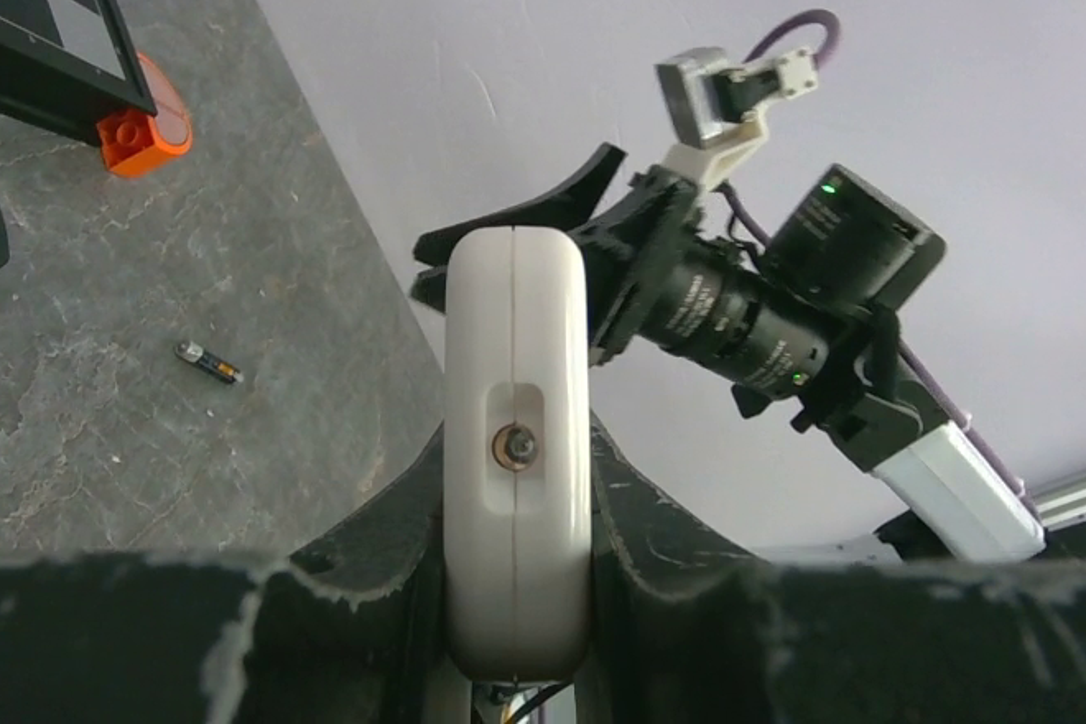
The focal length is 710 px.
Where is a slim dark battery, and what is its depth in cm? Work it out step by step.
Location: (194, 354)
Endpoints: (177, 344), (240, 381)
Span in the image = sqrt((240 - 177)^2 + (381 - 344)^2) = 73 px
Real span ≈ 3.8 cm
Distance from the camera = focal length * real span / span in the image = 710 * 3.8 / 73 = 37.0 cm
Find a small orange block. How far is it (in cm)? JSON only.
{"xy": [145, 139], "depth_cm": 36.4}
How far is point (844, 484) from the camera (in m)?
0.803
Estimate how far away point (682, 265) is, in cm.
33.6
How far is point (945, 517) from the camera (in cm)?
45.7
